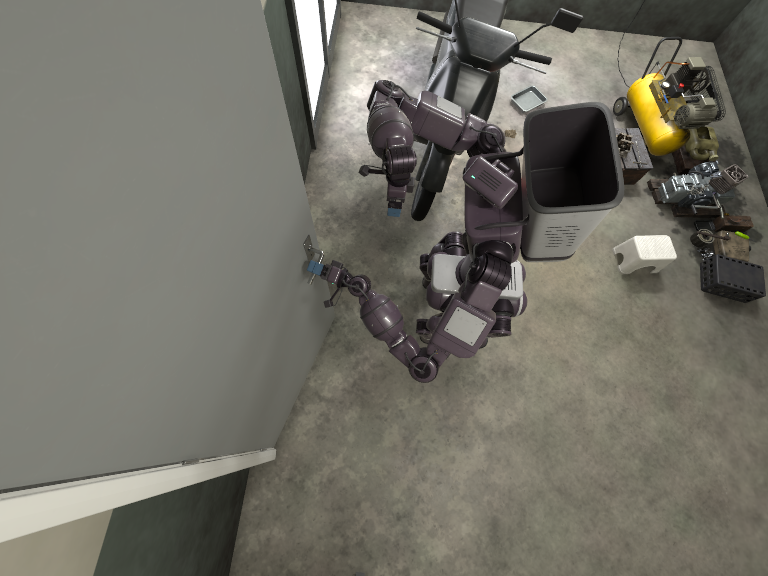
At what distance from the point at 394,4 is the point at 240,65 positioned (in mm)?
3403

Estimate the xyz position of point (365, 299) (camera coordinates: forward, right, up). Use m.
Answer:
(1.256, -0.061, -0.038)

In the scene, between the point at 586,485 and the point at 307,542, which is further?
the point at 586,485

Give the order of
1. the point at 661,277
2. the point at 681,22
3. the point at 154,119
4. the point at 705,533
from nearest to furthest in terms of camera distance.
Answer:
1. the point at 154,119
2. the point at 705,533
3. the point at 661,277
4. the point at 681,22

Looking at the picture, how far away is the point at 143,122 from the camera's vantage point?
0.49m

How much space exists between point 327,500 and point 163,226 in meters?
1.78

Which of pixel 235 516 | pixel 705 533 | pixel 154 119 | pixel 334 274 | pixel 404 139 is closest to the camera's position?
pixel 154 119

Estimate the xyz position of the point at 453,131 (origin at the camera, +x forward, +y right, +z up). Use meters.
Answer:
(1.233, 0.227, 0.510)

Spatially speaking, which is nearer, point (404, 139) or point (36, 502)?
point (36, 502)

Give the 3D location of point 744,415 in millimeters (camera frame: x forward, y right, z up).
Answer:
(2192, 2090, -739)

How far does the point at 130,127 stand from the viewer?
47.3cm

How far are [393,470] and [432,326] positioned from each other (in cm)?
81.2

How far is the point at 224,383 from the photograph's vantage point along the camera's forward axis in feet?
3.46

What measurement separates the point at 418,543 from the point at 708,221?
2838 millimetres

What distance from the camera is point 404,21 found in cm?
324.4

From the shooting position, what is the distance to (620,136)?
2.55 meters

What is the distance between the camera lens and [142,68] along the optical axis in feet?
1.50

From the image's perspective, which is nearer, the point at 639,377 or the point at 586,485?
the point at 586,485

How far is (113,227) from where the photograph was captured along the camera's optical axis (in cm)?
50.4

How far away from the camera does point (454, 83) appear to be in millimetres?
1839

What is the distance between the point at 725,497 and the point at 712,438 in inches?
11.62

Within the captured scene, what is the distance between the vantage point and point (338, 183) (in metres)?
2.62

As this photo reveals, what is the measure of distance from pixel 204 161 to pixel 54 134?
0.809 feet
